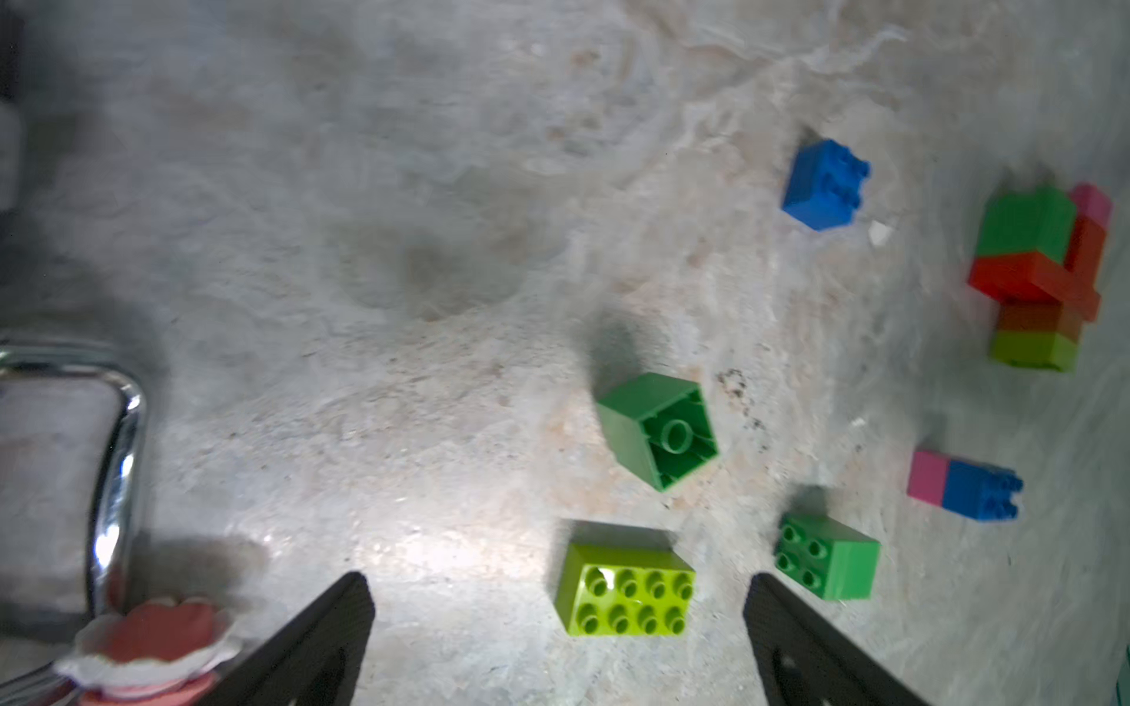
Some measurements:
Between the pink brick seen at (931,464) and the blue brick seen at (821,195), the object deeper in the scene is the pink brick.
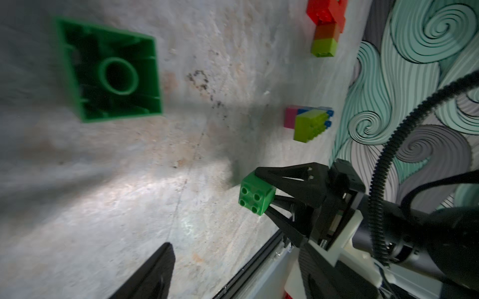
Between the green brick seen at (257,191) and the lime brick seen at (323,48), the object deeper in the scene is the lime brick.
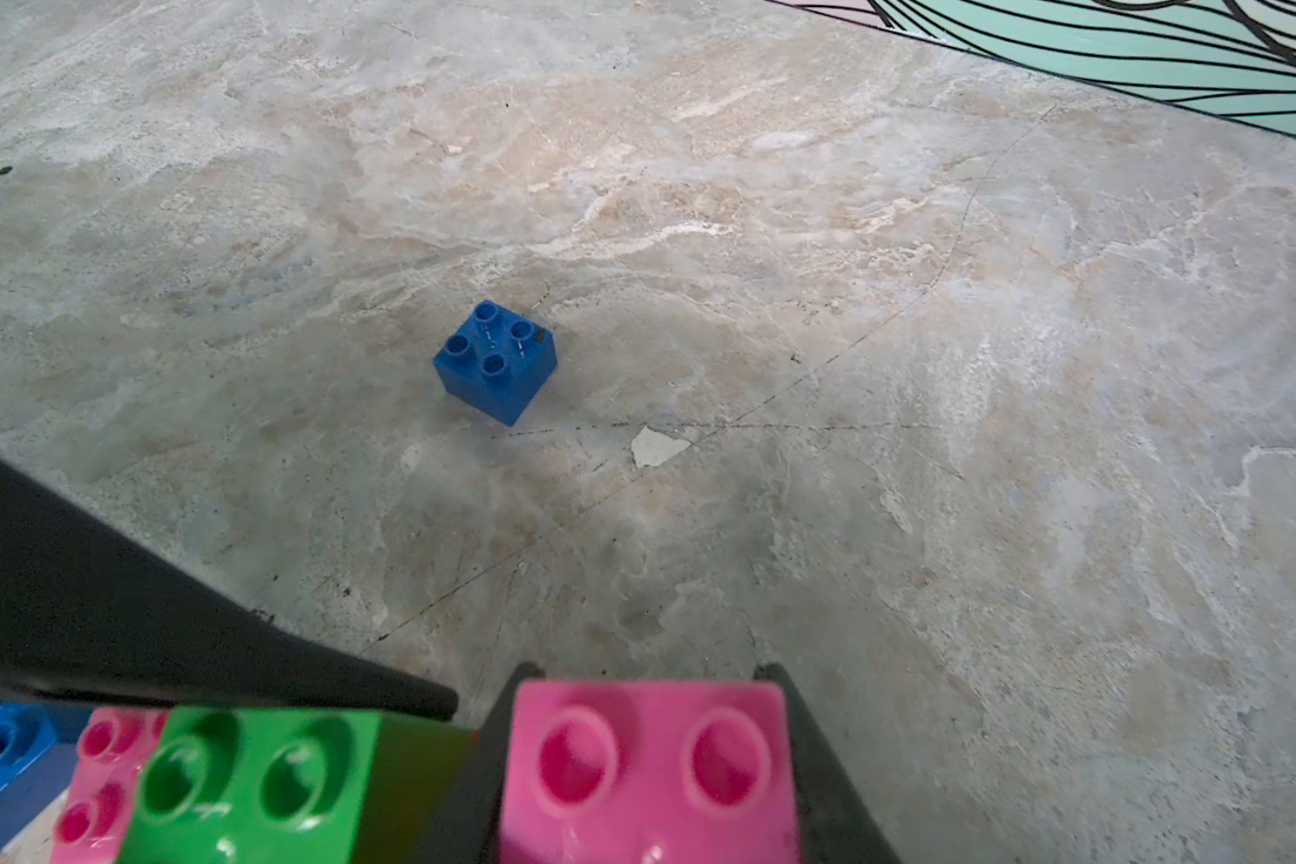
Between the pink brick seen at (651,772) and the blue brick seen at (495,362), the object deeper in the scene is the blue brick.
